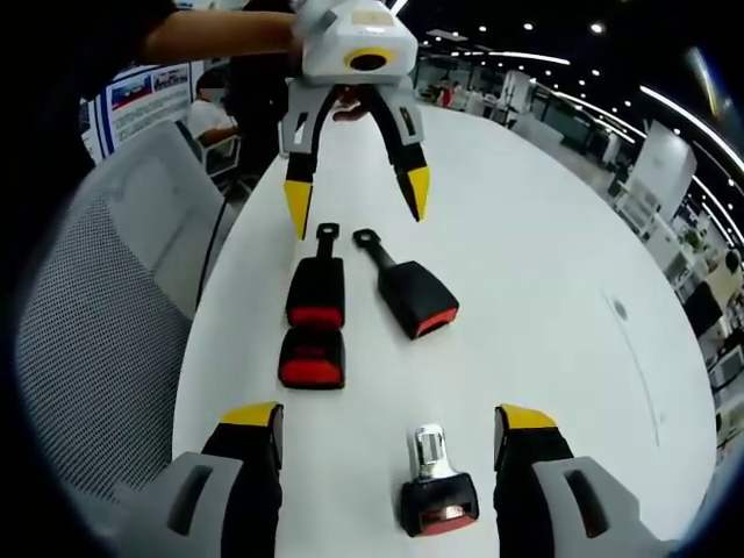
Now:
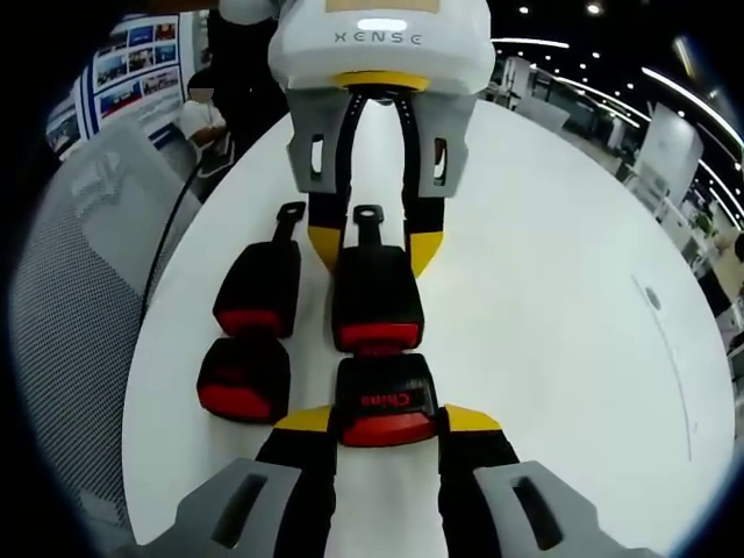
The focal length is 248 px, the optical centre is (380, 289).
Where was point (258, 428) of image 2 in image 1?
[318, 395]
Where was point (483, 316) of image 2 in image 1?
[475, 317]
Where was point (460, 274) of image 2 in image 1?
[460, 287]
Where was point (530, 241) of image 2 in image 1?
[514, 261]
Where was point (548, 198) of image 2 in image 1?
[534, 222]
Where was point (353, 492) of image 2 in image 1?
[391, 437]
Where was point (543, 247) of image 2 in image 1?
[525, 265]
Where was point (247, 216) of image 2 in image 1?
[286, 231]
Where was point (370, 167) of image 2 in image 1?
[386, 193]
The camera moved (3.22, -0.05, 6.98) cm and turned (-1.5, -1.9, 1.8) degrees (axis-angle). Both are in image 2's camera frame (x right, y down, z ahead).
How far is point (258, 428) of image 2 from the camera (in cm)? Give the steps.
Same point in image 1: (318, 395)
Lens distortion: too large to triangulate
Depth by eye ≈ 12.0 cm
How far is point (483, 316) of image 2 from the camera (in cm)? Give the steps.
Same point in image 1: (475, 317)
Lens distortion: small
Corrected for the turn = (475, 317) rotated by (1.5, 1.9, -1.8) degrees = (485, 308)
Shift in y = 308 − 316 = -8 px, too small to triangulate
Depth by eye ≈ 17.6 cm
